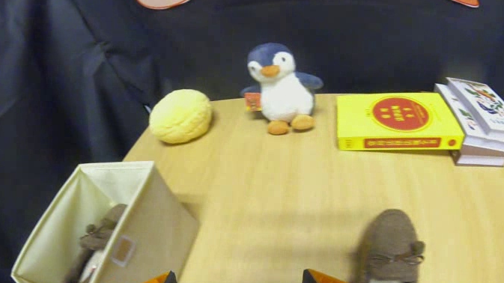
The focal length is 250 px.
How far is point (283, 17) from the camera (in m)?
0.531
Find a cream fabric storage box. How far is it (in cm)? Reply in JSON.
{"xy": [150, 227], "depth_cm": 29.8}
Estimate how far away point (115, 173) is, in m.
0.364
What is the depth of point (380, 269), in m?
0.231
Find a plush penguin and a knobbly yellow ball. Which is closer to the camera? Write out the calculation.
Plush penguin: pixel (281, 88), depth ~ 48.4 cm
Knobbly yellow ball: pixel (180, 115), depth ~ 54.2 cm
Comparison: 48.4 < 54.2
Closer: plush penguin
